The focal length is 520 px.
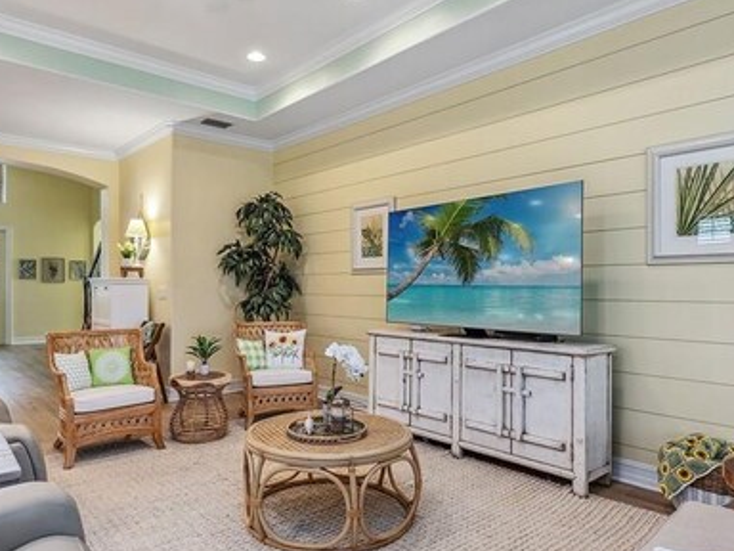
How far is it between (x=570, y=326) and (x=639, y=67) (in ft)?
5.44

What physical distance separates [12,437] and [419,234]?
3.09 meters

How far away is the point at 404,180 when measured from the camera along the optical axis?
4.89m

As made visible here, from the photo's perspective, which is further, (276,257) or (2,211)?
(2,211)

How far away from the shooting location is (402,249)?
4.43 meters

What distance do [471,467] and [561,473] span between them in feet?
1.98

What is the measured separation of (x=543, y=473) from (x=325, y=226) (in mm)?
3312

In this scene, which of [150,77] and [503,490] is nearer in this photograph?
[503,490]

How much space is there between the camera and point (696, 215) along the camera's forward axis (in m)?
3.13

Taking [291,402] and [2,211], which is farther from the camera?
[2,211]

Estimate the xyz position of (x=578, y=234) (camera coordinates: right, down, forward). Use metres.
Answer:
(1.29, -0.24, 3.32)

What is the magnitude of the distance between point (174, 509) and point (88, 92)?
376 centimetres

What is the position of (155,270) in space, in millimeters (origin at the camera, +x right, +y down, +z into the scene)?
(-2448, -42, 5888)

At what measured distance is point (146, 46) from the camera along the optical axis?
4411 mm

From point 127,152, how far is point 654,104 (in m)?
5.76

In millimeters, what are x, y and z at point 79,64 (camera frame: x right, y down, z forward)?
(-2402, -1742, 4322)

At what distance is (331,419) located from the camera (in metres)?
2.71

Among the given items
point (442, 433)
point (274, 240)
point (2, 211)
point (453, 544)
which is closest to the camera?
point (453, 544)

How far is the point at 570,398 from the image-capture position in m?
3.17

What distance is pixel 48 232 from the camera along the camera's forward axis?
10.4 metres

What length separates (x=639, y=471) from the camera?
331 cm

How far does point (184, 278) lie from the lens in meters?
5.62

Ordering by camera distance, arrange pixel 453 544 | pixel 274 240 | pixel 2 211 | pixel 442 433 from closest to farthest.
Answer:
pixel 453 544 < pixel 442 433 < pixel 274 240 < pixel 2 211
